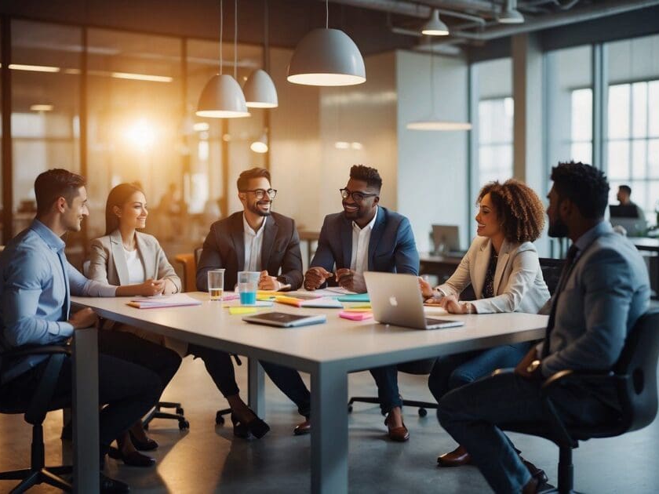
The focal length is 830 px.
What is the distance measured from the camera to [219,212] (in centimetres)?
964

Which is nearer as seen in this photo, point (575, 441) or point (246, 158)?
point (575, 441)

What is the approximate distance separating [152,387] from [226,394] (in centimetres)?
101

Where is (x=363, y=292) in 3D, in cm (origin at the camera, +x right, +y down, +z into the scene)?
(18, 24, 431)

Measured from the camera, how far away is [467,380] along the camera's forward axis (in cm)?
356

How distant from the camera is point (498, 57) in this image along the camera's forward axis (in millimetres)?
10903

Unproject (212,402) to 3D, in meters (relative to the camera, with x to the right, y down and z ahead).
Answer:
(-0.74, 0.99, 5.24)

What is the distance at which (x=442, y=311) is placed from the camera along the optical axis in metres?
3.54

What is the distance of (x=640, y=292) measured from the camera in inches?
105

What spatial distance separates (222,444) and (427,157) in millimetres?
7063

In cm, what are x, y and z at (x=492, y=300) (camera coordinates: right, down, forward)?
(70, 23, 354)

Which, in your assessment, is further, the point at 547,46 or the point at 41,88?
the point at 547,46

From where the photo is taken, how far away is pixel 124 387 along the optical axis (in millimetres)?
3480

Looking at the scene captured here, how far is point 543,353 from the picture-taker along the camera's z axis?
285 centimetres

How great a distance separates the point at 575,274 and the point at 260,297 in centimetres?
178

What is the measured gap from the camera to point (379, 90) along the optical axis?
10519mm

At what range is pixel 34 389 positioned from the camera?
10.8 ft

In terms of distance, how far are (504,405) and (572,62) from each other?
29.3 feet

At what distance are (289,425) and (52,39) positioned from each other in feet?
17.9

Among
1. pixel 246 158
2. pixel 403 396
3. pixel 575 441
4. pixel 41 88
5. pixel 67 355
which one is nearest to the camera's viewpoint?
pixel 575 441

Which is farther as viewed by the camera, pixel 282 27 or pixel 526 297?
pixel 282 27

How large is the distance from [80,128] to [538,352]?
267 inches

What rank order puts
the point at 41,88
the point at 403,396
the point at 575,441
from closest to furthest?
the point at 575,441
the point at 403,396
the point at 41,88
